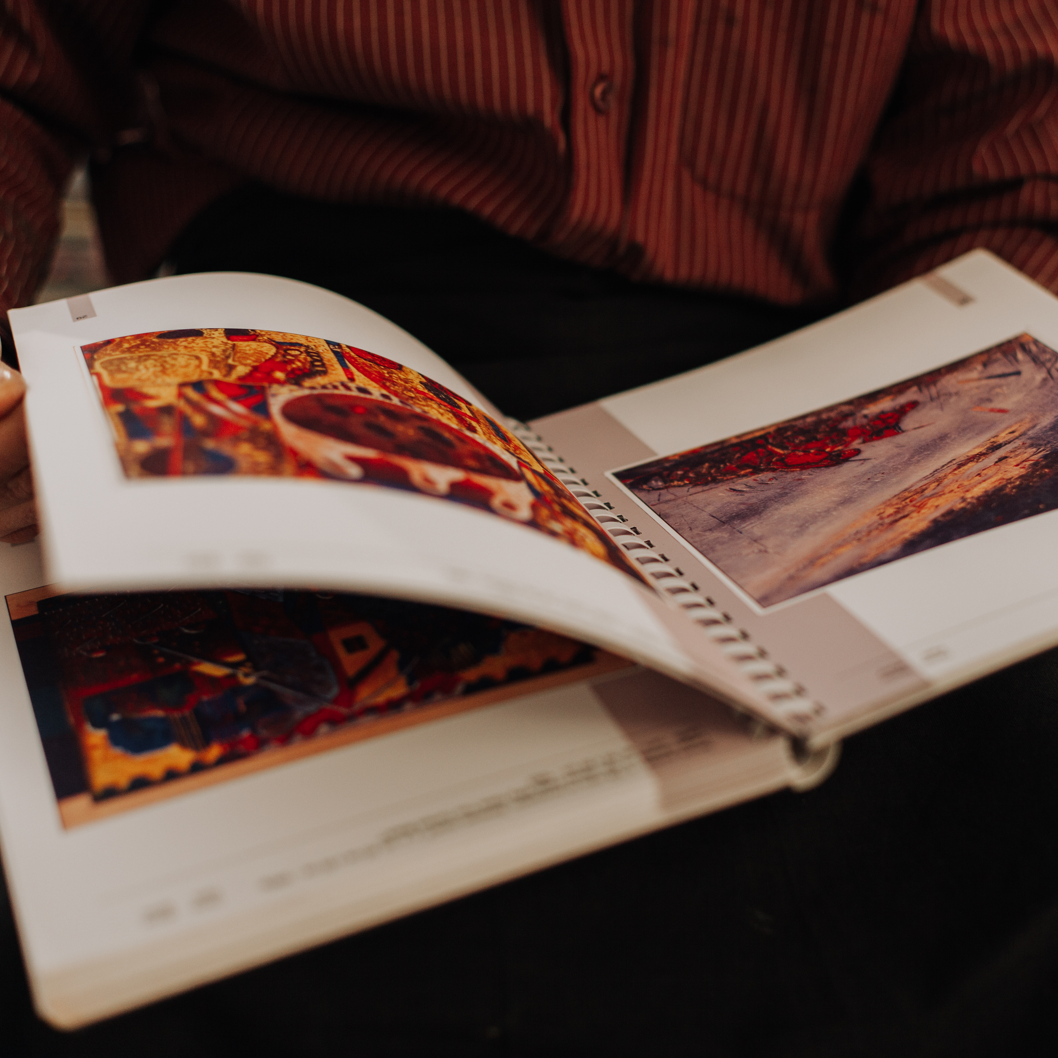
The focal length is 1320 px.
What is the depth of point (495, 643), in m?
0.45
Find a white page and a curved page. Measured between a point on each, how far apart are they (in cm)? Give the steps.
White page: at (317, 817), depth ~ 38.6 cm
Curved page: at (303, 463), depth ~ 40.2 cm
Gap in the image plane ~ 10.5 cm
Depth gap = 40.2 - 38.6 = 1.6 cm
Total distance = sqrt(gap in the image plane**2 + depth gap**2) = sqrt(10.5**2 + 1.6**2) = 10.6 cm
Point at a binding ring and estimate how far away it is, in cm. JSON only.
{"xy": [679, 589], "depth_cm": 45.9}
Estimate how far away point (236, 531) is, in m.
0.37
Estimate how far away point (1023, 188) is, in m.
0.67
